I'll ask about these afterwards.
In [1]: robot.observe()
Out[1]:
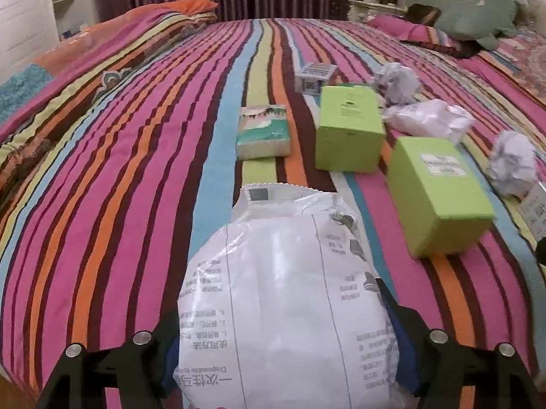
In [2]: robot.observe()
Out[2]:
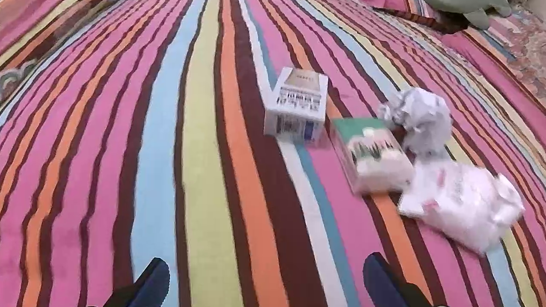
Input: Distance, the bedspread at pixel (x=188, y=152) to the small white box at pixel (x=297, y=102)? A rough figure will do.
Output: 96 mm
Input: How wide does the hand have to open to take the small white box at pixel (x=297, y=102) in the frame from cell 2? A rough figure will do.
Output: 50 mm
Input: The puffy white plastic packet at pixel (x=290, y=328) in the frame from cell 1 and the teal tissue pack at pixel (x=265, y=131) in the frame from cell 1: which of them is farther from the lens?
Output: The teal tissue pack
